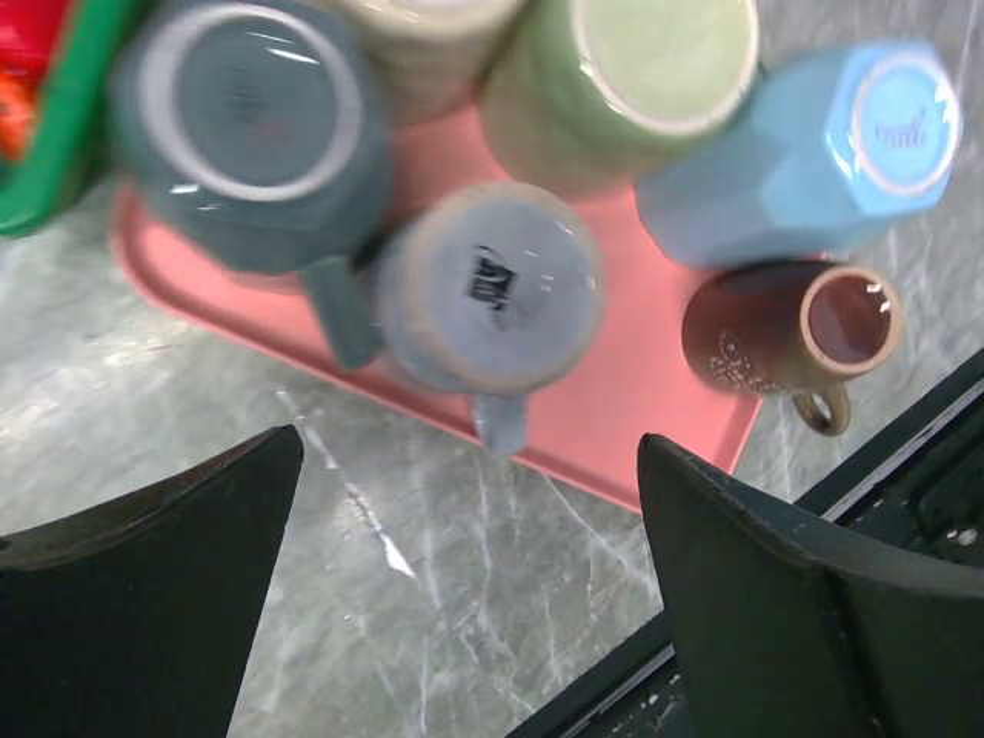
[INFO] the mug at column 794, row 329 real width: 2.5 inches.
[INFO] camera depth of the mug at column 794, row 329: 9.1 inches.
